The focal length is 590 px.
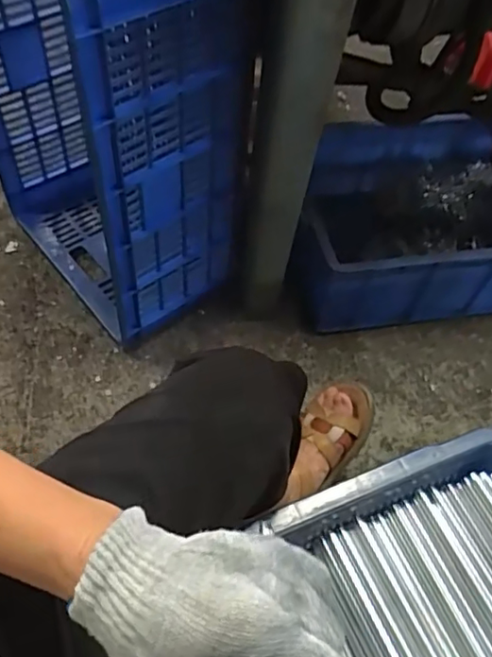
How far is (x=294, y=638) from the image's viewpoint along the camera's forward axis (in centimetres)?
23.6

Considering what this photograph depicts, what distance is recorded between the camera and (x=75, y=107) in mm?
1119

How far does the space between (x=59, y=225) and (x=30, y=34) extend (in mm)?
340

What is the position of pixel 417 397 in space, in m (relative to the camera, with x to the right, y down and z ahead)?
(0.290, 0.118, 1.005)

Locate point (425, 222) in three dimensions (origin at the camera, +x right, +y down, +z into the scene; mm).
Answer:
(354, -208, 1195)

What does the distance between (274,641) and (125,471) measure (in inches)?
7.12

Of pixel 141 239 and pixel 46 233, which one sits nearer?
pixel 141 239

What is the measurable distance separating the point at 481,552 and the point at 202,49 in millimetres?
594

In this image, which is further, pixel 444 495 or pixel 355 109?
pixel 355 109

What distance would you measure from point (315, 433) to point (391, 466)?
0.288m

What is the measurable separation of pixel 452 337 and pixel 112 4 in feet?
2.577

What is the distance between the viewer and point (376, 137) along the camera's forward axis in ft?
3.921

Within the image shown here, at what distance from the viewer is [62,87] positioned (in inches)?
42.41

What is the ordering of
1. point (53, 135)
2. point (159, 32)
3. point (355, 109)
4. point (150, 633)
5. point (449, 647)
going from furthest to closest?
1. point (355, 109)
2. point (53, 135)
3. point (159, 32)
4. point (449, 647)
5. point (150, 633)

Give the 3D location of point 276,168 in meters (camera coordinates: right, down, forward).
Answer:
(0.040, -0.218, 0.824)

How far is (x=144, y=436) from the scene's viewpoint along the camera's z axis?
15.50 inches

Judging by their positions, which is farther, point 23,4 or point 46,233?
point 46,233

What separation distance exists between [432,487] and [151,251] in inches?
20.40

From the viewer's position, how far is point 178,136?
2.493 ft

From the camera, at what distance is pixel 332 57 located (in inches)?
26.95

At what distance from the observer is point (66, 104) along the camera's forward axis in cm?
111.2

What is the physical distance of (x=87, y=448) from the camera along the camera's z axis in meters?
0.402

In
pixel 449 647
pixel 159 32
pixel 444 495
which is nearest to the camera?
pixel 449 647
